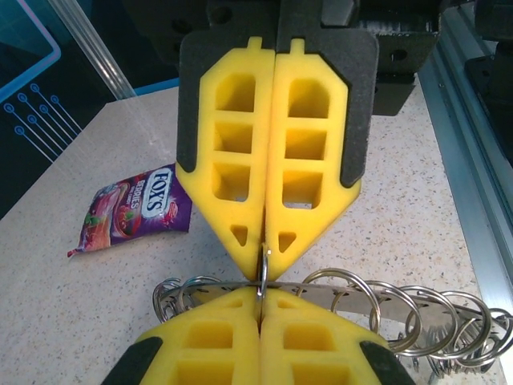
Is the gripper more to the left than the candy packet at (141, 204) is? No
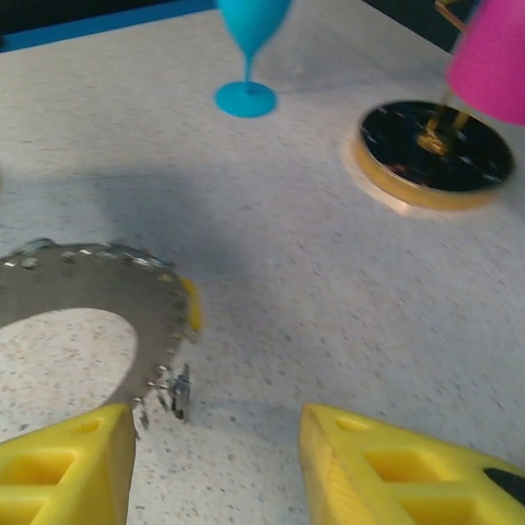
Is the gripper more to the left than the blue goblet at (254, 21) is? Yes
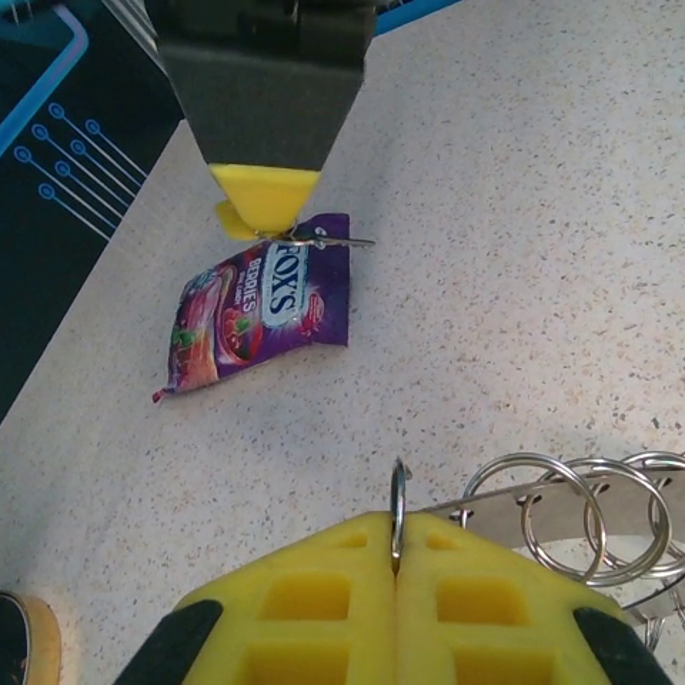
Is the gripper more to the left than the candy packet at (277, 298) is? No
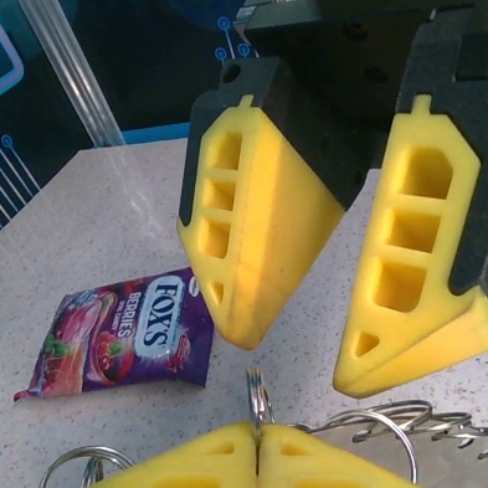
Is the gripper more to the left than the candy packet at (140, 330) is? No
